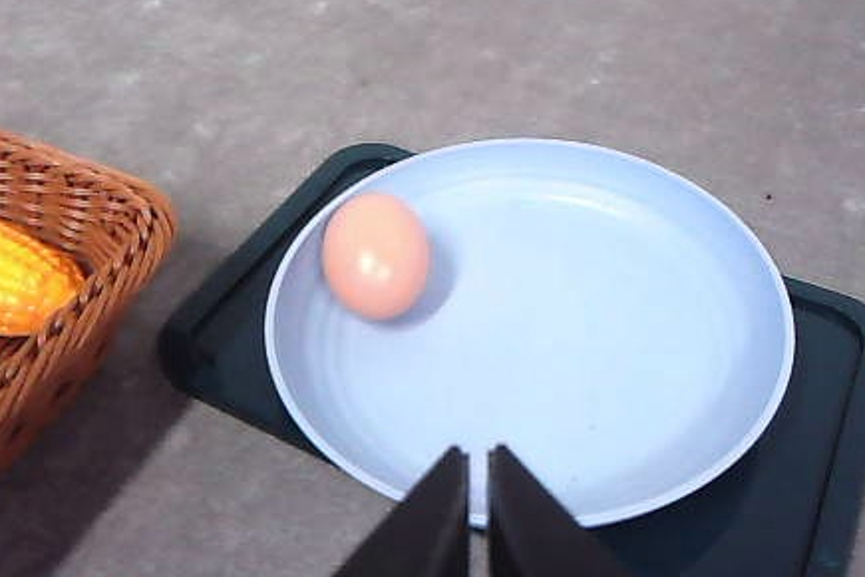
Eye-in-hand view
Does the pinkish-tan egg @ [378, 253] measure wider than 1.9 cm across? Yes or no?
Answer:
Yes.
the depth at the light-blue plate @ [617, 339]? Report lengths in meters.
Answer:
0.359 m or so.
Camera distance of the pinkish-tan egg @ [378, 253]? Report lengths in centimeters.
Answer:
I'd say 34.6 cm.
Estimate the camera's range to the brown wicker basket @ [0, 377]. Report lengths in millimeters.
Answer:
Roughly 279 mm.
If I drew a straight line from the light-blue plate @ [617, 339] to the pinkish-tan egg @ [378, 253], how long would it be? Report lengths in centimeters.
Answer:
Around 10.1 cm.
